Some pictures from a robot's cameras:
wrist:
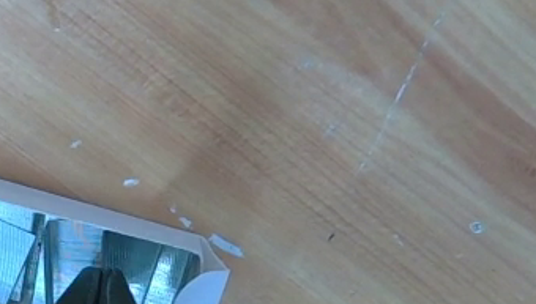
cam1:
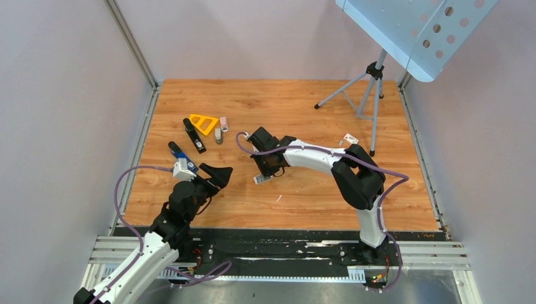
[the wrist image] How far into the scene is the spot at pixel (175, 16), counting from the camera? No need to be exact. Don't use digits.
Five inches.
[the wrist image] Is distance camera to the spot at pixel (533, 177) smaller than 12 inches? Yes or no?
Yes.
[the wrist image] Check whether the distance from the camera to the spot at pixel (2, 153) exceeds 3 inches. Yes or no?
Yes.
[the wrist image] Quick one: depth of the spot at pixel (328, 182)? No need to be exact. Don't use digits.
Six inches.
